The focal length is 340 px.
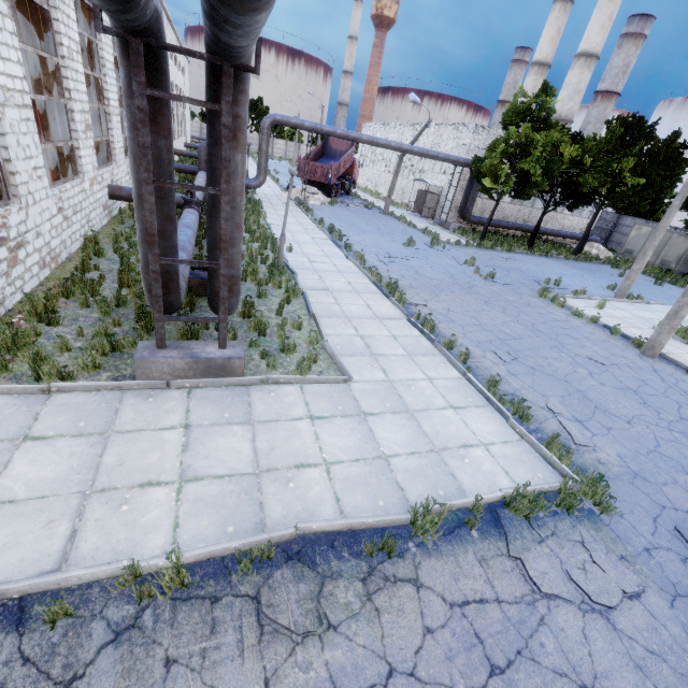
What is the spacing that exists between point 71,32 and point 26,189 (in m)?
6.22

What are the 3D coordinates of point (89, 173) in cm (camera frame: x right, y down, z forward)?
(-863, -578, 1167)

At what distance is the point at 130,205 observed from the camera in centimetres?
1549

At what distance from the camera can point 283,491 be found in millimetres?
4676

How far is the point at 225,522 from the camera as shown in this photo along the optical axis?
164 inches

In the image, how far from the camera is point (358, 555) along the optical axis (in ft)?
13.5

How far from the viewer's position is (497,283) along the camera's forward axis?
54.5ft

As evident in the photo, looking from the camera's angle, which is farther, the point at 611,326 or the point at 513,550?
the point at 611,326

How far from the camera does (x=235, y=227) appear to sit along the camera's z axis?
5633mm

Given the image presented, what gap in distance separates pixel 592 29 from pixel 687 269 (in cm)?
2892

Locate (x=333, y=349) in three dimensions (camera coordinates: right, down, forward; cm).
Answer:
(-24, 14, 822)

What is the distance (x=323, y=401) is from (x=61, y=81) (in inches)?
476

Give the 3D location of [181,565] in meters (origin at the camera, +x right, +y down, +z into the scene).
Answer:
(-1.70, 2.31, 3.59)

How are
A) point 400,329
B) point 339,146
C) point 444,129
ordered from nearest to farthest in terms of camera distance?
point 400,329 → point 444,129 → point 339,146

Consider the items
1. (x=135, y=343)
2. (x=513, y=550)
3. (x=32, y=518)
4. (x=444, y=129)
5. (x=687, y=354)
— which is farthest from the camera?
(x=444, y=129)

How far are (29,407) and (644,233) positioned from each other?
44.0 meters

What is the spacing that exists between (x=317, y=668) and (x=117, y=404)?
14.9 ft

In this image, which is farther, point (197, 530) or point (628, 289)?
point (628, 289)

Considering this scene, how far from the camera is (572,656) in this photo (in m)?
3.62

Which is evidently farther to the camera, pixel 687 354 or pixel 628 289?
pixel 628 289

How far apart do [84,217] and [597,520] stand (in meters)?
15.3

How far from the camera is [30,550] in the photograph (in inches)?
137

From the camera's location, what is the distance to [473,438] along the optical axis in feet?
20.9
